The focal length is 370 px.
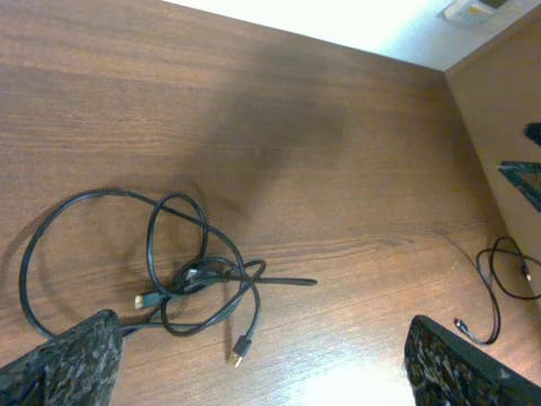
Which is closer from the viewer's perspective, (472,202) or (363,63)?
(363,63)

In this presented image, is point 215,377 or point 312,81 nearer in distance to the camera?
point 215,377

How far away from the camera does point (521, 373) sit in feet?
2.313

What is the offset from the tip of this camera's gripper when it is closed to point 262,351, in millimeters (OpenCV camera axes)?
(-9, 145, 344)

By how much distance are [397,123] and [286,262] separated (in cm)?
43.6

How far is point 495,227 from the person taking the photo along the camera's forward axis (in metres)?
0.839

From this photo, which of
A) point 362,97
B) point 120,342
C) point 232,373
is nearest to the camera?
point 120,342

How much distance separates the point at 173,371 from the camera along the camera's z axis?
0.380 m

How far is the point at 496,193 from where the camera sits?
0.890 m

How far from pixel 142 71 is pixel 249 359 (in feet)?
1.276

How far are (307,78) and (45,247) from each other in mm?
494

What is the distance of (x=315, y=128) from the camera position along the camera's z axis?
624mm

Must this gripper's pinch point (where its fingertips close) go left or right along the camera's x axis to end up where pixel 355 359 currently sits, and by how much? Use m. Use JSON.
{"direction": "right", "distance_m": 0.120}

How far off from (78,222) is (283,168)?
0.291 meters

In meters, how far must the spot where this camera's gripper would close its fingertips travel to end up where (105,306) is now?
0.327

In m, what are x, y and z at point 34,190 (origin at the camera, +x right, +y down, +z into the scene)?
(-0.239, -0.013, 0.369)

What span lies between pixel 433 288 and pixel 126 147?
0.553 metres

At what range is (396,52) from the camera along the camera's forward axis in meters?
0.829

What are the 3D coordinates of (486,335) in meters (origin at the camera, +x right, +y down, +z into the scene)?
(0.410, 0.251, 0.687)

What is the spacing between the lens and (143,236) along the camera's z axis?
412mm

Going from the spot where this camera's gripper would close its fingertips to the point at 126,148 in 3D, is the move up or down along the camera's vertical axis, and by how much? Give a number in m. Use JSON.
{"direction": "up", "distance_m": 0.099}

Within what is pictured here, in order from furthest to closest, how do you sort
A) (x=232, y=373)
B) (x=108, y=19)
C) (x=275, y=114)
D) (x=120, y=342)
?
1. (x=275, y=114)
2. (x=108, y=19)
3. (x=232, y=373)
4. (x=120, y=342)

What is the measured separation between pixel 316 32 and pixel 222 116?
30.6cm

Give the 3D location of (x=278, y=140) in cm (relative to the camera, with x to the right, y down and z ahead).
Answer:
(1.3, -9.7, 57.0)

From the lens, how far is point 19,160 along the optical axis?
0.371 metres

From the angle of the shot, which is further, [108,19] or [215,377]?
[108,19]

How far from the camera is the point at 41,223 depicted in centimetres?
36.2
